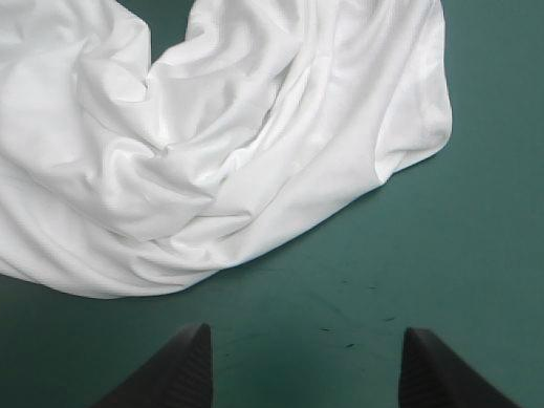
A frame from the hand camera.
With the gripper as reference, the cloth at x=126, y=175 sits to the left.
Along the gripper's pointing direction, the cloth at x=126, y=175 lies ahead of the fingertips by 22.1 cm.
